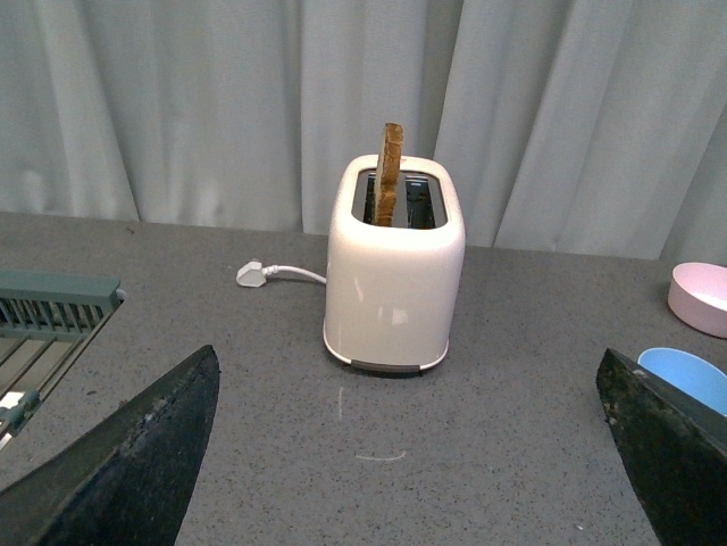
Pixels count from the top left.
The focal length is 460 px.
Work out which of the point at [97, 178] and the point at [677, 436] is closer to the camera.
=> The point at [677, 436].
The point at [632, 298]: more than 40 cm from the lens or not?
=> Yes.
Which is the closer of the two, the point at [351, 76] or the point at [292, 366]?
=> The point at [292, 366].
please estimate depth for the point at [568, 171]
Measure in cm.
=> Roughly 64 cm.
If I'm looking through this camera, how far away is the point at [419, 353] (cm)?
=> Roughly 46 cm.
